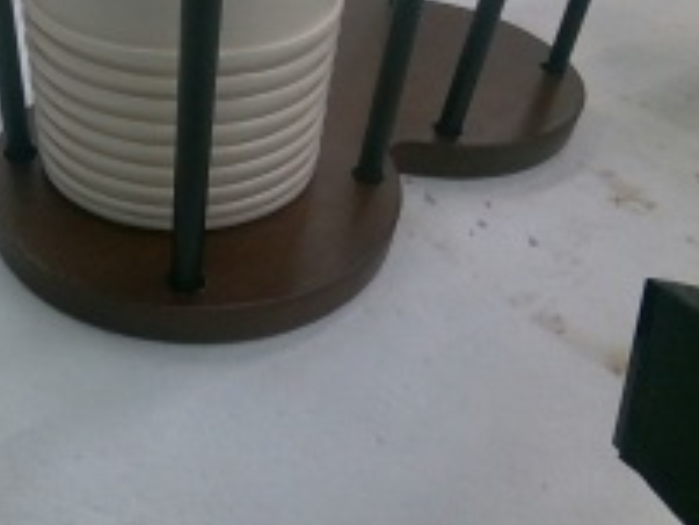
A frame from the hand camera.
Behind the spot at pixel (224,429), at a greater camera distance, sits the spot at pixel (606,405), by 2.6 cm.
